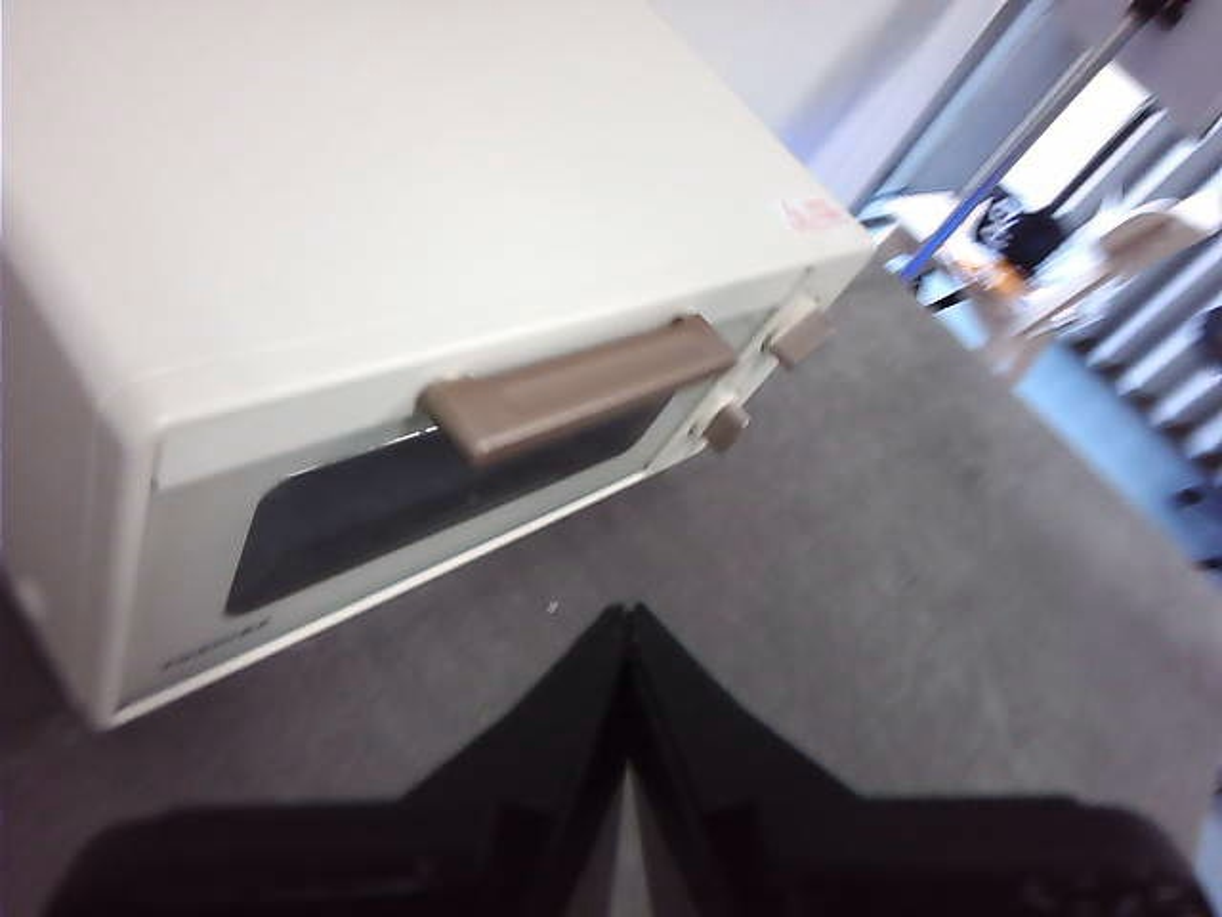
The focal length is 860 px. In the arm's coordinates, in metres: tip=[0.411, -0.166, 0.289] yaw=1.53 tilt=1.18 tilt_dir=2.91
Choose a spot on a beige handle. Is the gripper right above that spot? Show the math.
Beige handle: at (571, 388)
Where the gripper would land: below the picture
Offset right in the picture ≈ 0.015 m
Offset up in the picture ≈ 0.148 m
Picture right, in the arm's axes = (cos(yaw), sin(yaw)) = (cos(1.53), sin(1.53)) = (0.041, 0.999)
Picture up, in the arm's axes = (-sin(yaw), cos(yaw)) = (-0.999, 0.041)
Move = offset right * picture right + offset up * picture up = 0.015 * (0.041, 0.999) + 0.148 * (-0.999, 0.041) = (-0.147, 0.021) m
New position = tip + move = (0.411, -0.166) + (-0.147, 0.021) = (0.264, -0.145) m
Length of the move = sqrt((-0.147)^2 + 0.021^2) = 0.148 m
Lined up (within 0.02 m)? 0.148 >= 0.02, so no
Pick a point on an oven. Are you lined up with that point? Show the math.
Oven: at (380, 285)
Where the gripper would land: below the picture
Offset right in the picture ≈ -0.050 m
Offset up in the picture ≈ 0.145 m
Picture right, in the arm's axes = (cos(yaw), sin(yaw)) = (cos(1.53), sin(1.53)) = (0.041, 0.999)
Picture up, in the arm's axes = (-sin(yaw), cos(yaw)) = (-0.999, 0.041)
Move = offset right * picture right + offset up * picture up = -0.050 * (0.041, 0.999) + 0.145 * (-0.999, 0.041) = (-0.147, -0.044) m
New position = tip + move = (0.411, -0.166) + (-0.147, -0.044) = (0.264, -0.210) m
Length of the move = sqrt((-0.147)^2 + (-0.044)^2) = 0.153 m
Lined up (within 0.02 m)? 0.153 >= 0.02, so no
